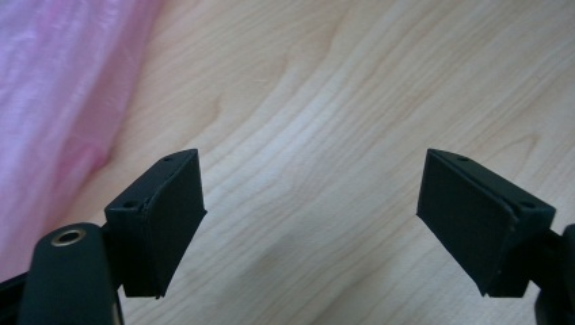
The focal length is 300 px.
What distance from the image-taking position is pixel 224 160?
0.499ft

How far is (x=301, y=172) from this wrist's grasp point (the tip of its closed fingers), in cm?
3.1

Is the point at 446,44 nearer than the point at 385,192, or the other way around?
the point at 385,192

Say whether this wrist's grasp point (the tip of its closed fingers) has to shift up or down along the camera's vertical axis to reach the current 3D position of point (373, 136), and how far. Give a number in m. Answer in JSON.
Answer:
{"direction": "up", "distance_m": 0.021}

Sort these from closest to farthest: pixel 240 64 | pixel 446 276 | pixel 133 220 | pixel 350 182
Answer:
pixel 133 220 < pixel 446 276 < pixel 350 182 < pixel 240 64

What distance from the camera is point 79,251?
2.40 inches

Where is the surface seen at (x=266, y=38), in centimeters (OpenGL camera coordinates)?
(-1.4, 8.2, -19.4)

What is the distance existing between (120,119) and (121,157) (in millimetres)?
27

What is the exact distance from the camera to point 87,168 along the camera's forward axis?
156 millimetres

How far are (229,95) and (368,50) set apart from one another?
0.088 metres

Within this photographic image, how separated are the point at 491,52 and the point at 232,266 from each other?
18.4 centimetres

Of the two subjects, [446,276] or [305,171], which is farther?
[305,171]

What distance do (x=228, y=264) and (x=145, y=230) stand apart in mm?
66

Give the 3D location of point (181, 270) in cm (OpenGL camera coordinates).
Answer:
(-4.6, -4.7, -12.7)

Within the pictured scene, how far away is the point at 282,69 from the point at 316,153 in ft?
0.206

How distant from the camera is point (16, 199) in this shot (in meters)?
0.145

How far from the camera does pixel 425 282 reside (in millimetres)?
116

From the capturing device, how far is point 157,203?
0.071m

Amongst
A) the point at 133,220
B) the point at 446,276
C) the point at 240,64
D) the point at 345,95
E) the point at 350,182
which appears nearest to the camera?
the point at 133,220

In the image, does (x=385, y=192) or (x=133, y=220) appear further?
(x=385, y=192)

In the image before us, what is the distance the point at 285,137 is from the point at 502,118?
111mm

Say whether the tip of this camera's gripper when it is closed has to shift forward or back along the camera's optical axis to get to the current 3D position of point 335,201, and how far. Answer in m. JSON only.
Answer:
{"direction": "forward", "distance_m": 0.022}

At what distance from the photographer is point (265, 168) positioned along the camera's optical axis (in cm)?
14.8

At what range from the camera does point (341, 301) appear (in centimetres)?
11.6

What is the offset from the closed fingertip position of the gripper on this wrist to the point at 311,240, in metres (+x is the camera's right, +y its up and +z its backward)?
(0.001, -0.026, -0.015)

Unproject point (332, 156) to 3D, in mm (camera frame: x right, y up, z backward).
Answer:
(23, 3, -147)

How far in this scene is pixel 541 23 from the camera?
0.582 ft
